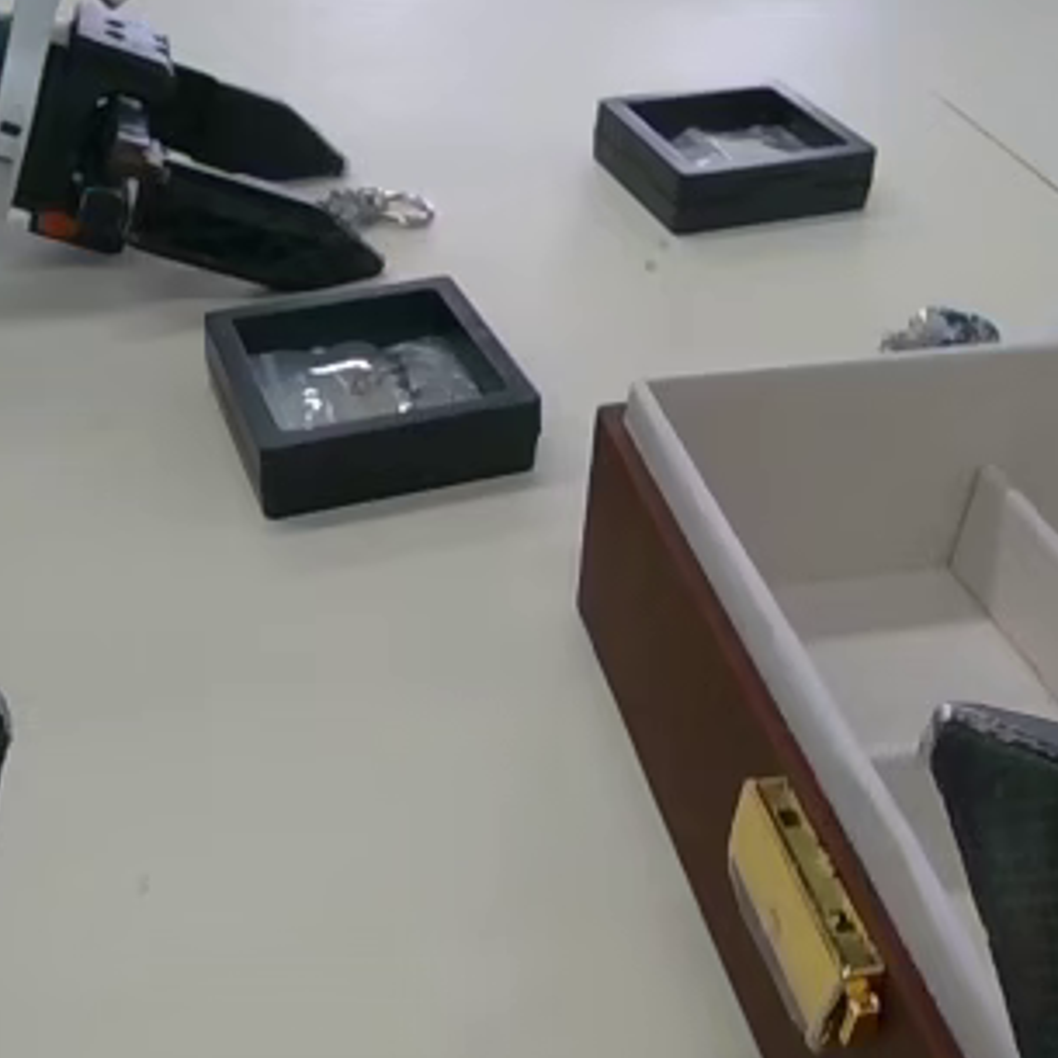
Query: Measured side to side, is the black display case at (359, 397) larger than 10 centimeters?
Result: no
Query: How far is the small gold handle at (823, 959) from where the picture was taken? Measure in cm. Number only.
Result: 17.3
